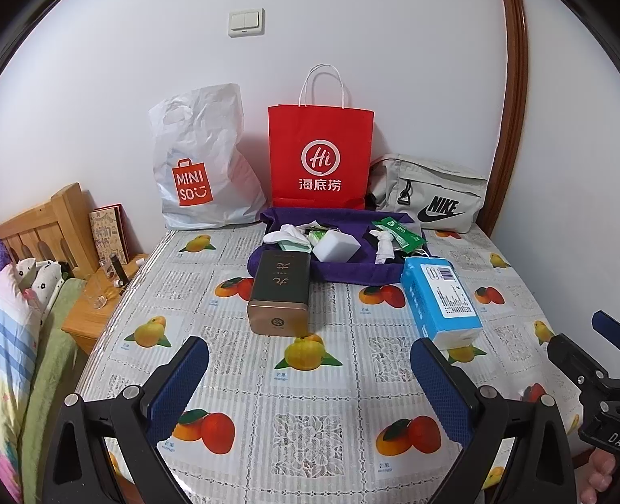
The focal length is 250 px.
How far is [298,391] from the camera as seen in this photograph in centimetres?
26.6

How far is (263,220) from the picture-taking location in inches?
22.41

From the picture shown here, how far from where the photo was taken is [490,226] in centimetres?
71.1

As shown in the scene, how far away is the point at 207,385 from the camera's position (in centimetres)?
26.0

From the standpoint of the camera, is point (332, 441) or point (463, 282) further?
point (463, 282)

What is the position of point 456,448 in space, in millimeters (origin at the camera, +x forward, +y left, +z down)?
(187, -178, 232)

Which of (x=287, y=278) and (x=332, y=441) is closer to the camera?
(x=332, y=441)

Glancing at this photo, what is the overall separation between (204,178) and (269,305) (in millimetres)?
308

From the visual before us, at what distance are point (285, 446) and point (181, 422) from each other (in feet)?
0.423

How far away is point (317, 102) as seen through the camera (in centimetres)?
55.1

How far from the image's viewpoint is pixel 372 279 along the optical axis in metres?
0.415

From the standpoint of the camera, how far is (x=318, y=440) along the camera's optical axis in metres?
0.216

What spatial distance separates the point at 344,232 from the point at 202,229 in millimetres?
333

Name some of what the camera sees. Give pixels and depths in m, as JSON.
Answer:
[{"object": "white sponge block", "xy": [337, 245], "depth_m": 0.395}, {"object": "red paper bag", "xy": [320, 154], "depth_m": 0.515}, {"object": "dark tin", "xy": [281, 297], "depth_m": 0.311}, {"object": "green wipes packet", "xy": [398, 230], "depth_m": 0.484}, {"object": "purple cloth", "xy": [346, 271], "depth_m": 0.411}, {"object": "blue tissue pack", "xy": [440, 301], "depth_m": 0.317}]

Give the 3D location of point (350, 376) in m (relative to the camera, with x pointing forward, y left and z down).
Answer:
(0.285, -0.052, 0.158)

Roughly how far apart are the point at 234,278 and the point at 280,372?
0.199 meters

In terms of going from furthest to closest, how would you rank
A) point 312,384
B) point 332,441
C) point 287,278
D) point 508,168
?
point 508,168, point 287,278, point 312,384, point 332,441

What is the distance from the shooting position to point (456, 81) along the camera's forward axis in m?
0.492
